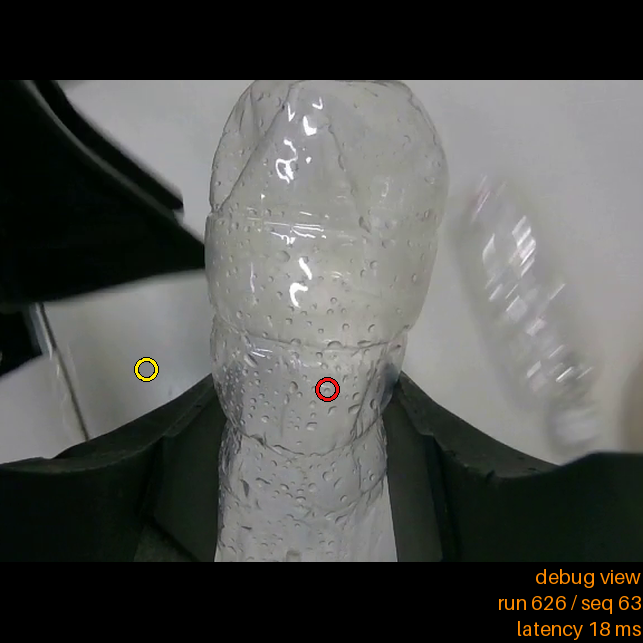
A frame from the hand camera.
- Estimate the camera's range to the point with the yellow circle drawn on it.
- Maybe 15.7 inches.
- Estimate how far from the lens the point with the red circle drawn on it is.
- 4.6 inches from the camera.
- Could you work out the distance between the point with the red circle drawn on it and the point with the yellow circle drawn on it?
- approx 12.8 inches
